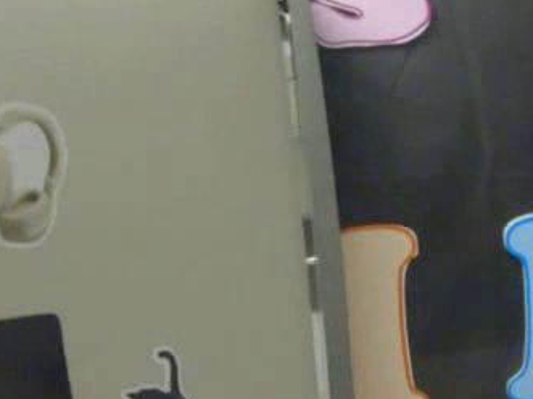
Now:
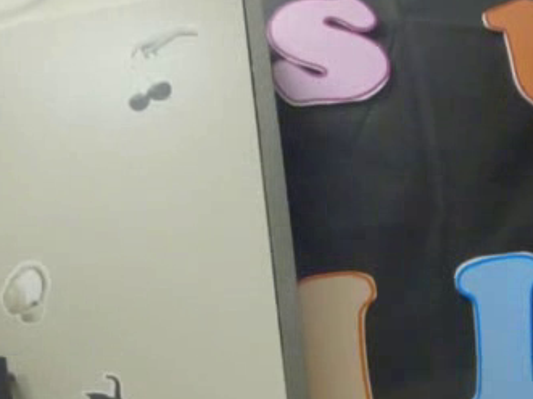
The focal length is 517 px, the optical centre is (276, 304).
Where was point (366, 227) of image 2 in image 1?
[408, 178]
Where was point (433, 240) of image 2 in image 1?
[480, 195]
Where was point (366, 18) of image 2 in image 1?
out of view
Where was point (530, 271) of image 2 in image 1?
out of view
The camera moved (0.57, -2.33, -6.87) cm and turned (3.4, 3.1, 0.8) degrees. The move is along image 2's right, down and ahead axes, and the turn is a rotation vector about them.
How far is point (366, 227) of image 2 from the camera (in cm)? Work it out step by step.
Match in image 1: (408, 178)
Lens distortion: too large to triangulate
Depth by eye ~ 74.6 cm
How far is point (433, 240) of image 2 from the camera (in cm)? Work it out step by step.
Match in image 1: (480, 195)
Lens distortion: too large to triangulate
Depth by eye ~ 74.9 cm
